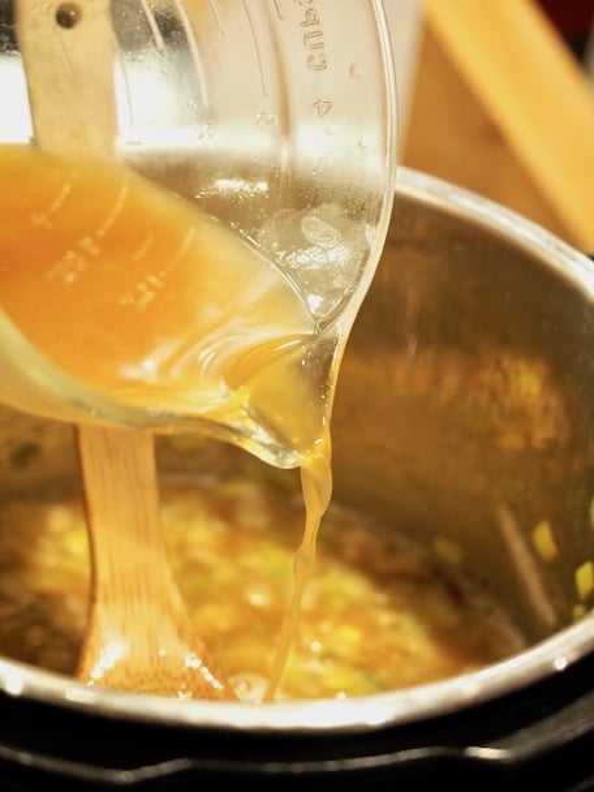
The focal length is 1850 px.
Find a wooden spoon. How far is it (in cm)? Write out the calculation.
Pixel: (134, 577)
Edge pixels: (103, 429), (163, 694)
Size in pixels = √((163 - 103)² + (694 - 429)²) = 272 px
True size ≈ 9.5 cm
Distance from the camera = focal length · true size / size in pixels = 1850 · 9.5 / 272 = 64.6 cm
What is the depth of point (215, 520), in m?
0.776
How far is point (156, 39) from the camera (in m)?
0.653
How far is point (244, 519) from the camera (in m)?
0.779
